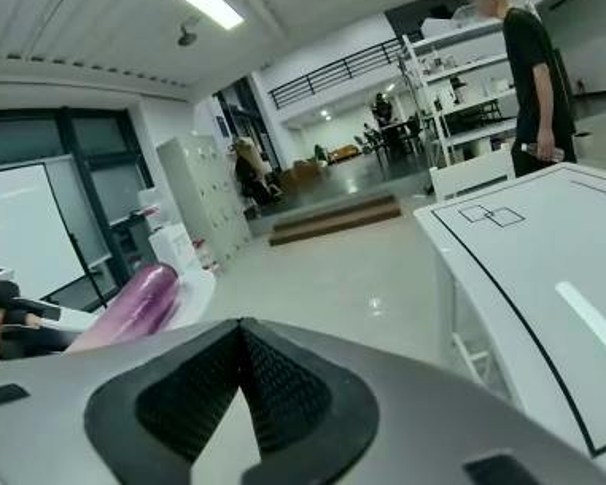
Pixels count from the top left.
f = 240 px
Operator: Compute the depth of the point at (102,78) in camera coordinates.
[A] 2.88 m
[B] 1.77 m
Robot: B
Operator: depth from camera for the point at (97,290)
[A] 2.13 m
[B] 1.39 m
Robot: B
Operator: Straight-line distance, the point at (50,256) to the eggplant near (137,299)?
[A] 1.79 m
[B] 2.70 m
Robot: A
